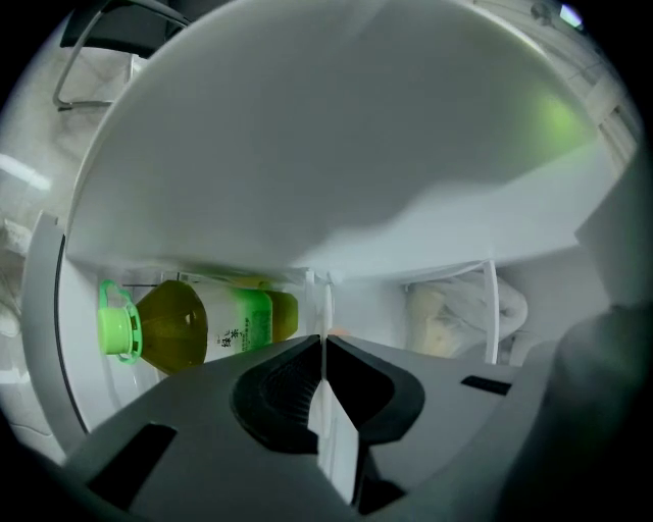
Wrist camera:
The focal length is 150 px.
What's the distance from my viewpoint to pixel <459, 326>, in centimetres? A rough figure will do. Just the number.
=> 25
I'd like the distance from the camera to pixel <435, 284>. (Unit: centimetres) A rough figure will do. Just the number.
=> 28
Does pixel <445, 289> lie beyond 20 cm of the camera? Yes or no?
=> Yes
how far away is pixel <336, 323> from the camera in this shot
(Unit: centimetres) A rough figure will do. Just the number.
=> 39
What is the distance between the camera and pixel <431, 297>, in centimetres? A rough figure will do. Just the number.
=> 29
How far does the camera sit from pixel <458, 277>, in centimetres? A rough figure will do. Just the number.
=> 23
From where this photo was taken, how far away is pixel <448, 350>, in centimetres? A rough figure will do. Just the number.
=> 26
